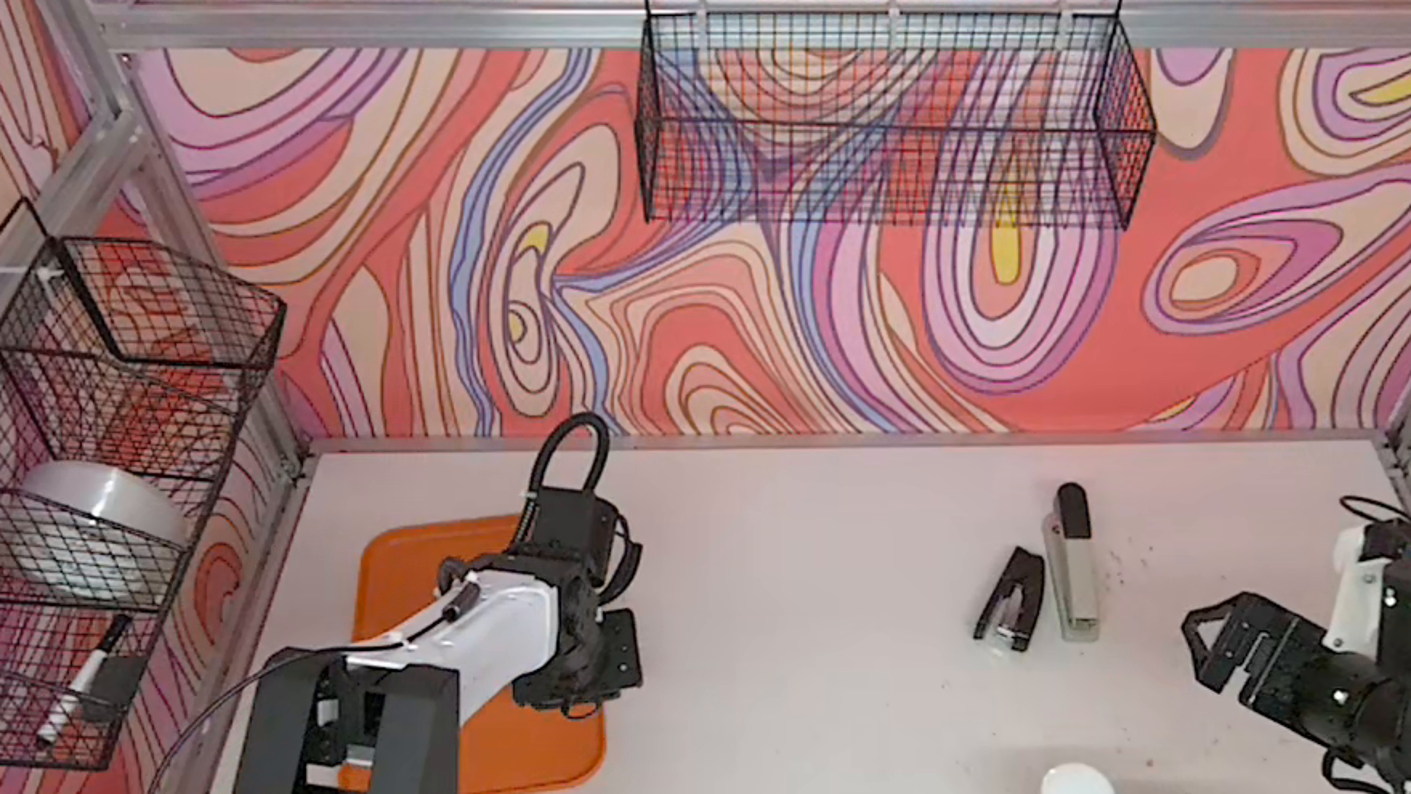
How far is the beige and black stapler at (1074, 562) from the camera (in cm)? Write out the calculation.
Real size ≈ 15.4 cm
Edges: (1063, 482), (1086, 643)
Size in the image = √((1086 − 1063)² + (643 − 482)²) = 163 px
Focal length ≈ 1170 px
Depth = focal length × real size / size in the image = 1170 × 15.4 / 163 = 110.5 cm
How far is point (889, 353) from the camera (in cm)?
119.3
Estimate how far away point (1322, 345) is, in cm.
118.3
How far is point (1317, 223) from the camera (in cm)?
108.2
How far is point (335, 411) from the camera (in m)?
1.233
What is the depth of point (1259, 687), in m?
0.725
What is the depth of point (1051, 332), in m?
1.176
